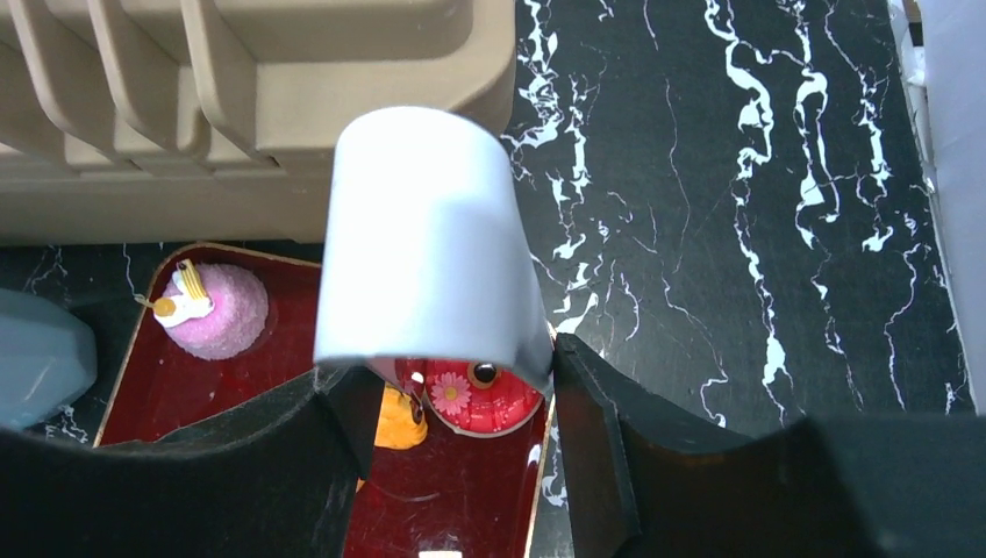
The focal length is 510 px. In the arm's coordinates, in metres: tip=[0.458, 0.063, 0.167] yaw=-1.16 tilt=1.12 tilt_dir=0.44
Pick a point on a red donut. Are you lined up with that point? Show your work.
Red donut: pixel (484, 401)
Where the gripper would land if lowered straight down: (467, 343)
Gap right in the image ≈ -0.001 m
Gap up in the image ≈ -0.014 m
Image right, in the arm's axes = (cos(yaw), sin(yaw)) = (cos(-1.16), sin(-1.16)) = (0.399, -0.917)
Image up, in the arm's axes = (-sin(yaw), cos(yaw)) = (0.917, 0.399)
Move = gap right × image right + gap up × image up = -0.001 × (0.399, -0.917) + (-0.014) × (0.917, 0.399) = (-0.013, -0.005) m
Target = tip + move = (0.458, 0.063) + (-0.013, -0.005) = (0.445, 0.058) m
Length of the move = √((-0.013)² + (-0.005)²) = 0.014 m
Lined up (within 0.02 m)? 0.014 < 0.02, so yes
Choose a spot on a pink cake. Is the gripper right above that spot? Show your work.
Pink cake: pixel (216, 336)
Where the gripper would land if lowered straight down: (467, 343)
Gap right in the image ≈ -0.148 m
Gap up in the image ≈ 0.021 m
Image right, in the arm's axes = (cos(yaw), sin(yaw)) = (cos(-1.16), sin(-1.16)) = (0.399, -0.917)
Image up, in the arm's axes = (-sin(yaw), cos(yaw)) = (0.917, 0.399)
Move = gap right × image right + gap up × image up = -0.148 × (0.399, -0.917) + 0.021 × (0.917, 0.399) = (-0.040, 0.144) m
Target = tip + move = (0.458, 0.063) + (-0.040, 0.144) = (0.418, 0.207) m
Length of the move = √((-0.040)² + 0.144²) = 0.149 m
Lined up (within 0.02 m)? 0.149 ≥ 0.02, so no
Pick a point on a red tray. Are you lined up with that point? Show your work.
Red tray: pixel (447, 499)
Where the gripper would land if lowered straight down: (467, 343)
Gap right in the image ≈ -0.022 m
Gap up in the image ≈ -0.067 m
Image right, in the arm's axes = (cos(yaw), sin(yaw)) = (cos(-1.16), sin(-1.16)) = (0.399, -0.917)
Image up, in the arm's axes = (-sin(yaw), cos(yaw)) = (0.917, 0.399)
Move = gap right × image right + gap up × image up = -0.022 × (0.399, -0.917) + (-0.067) × (0.917, 0.399) = (-0.070, -0.007) m
Target = tip + move = (0.458, 0.063) + (-0.070, -0.007) = (0.388, 0.056) m
Length of the move = √((-0.070)² + (-0.007)²) = 0.070 m
Lined up (within 0.02 m)? 0.070 ≥ 0.02, so no
